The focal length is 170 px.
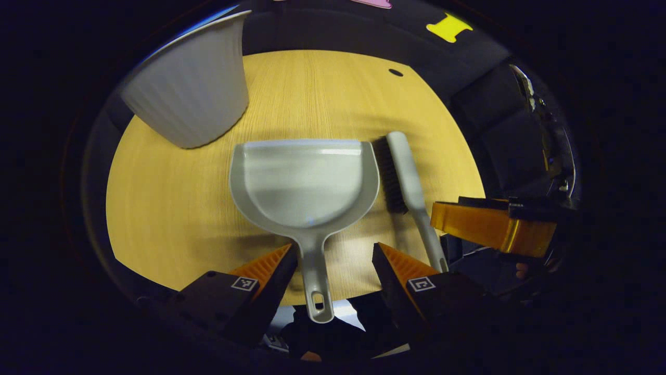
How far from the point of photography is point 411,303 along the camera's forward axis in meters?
0.06

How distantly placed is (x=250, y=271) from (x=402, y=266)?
3.87 inches

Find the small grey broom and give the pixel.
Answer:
[405,177]

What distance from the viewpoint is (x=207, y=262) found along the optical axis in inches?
5.44

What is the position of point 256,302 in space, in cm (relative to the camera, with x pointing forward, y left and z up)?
(5.8, 3.8, -6.3)

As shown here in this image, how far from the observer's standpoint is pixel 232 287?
0.06 metres

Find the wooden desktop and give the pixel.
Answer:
(171,209)

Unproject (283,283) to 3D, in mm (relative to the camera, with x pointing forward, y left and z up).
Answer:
(98, 35, -75)

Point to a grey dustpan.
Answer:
(305, 179)

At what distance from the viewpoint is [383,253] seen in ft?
0.37

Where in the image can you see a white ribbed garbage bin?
(192, 88)

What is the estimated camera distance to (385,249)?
0.12 m

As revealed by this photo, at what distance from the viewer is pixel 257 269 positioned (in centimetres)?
8.8

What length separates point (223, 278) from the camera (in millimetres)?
66

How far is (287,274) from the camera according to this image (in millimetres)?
109
